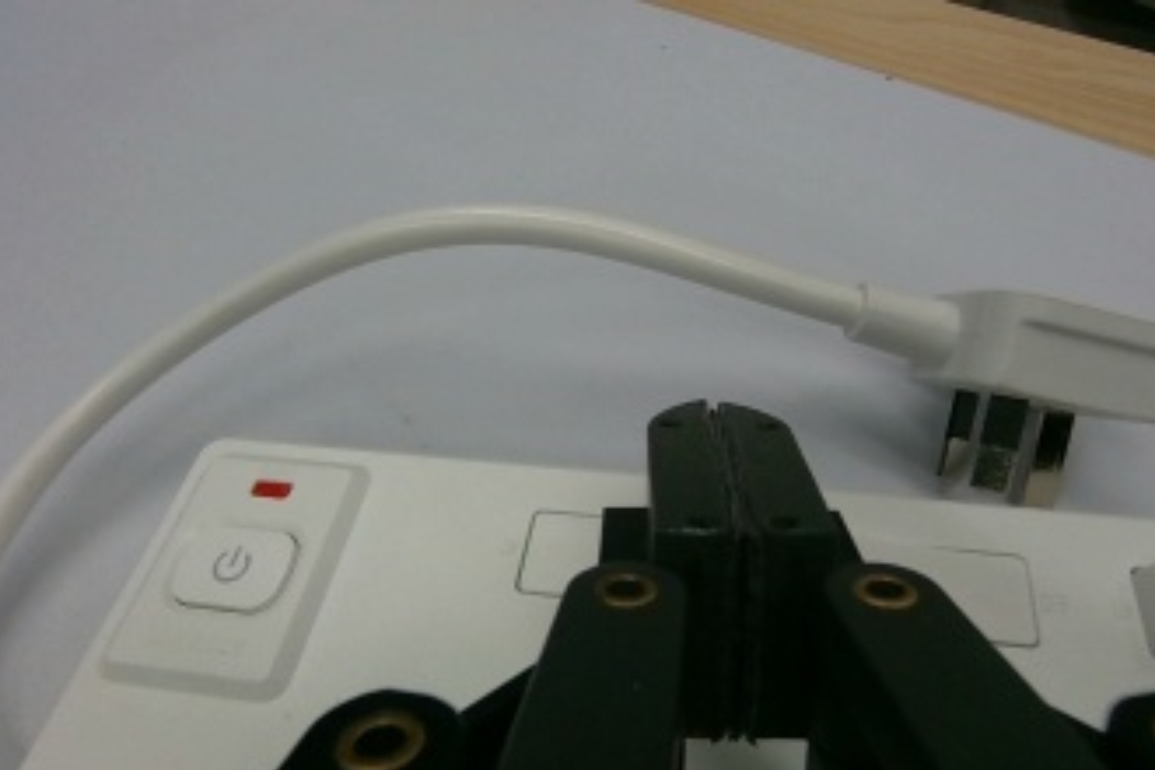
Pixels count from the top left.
**Question:** Toward the plug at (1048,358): must the power button shift left or right in the frame?
A: right B: left
**Answer:** A

**Question:** Is the power button too wide to fit between the fingers when they open to 1 inch?
A: Yes B: No
**Answer:** B

**Question:** Tell me whether the plug needs to go down or up in the image to reach the power button.
A: down B: up
**Answer:** A

